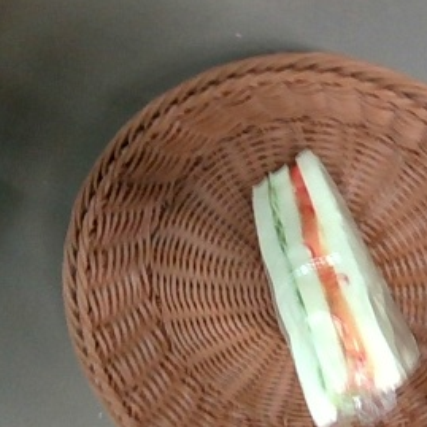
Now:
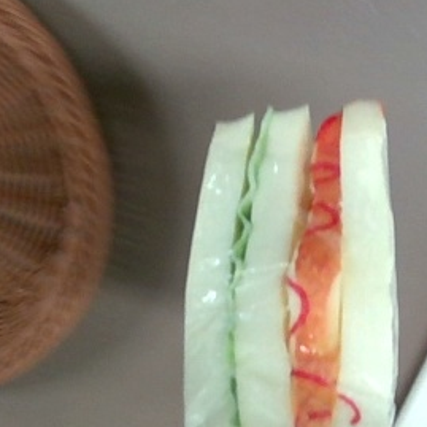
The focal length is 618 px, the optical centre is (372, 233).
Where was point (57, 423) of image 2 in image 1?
out of view
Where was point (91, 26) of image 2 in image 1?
out of view
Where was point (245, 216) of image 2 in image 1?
moved
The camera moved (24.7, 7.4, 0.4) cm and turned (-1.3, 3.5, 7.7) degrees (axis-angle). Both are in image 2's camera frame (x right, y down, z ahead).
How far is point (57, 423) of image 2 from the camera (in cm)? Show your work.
Match in image 1: out of view, so can't triangulate
Depth ≈ 46.2 cm
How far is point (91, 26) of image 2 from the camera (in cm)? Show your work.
Match in image 1: out of view, so can't triangulate
Depth ≈ 39.1 cm
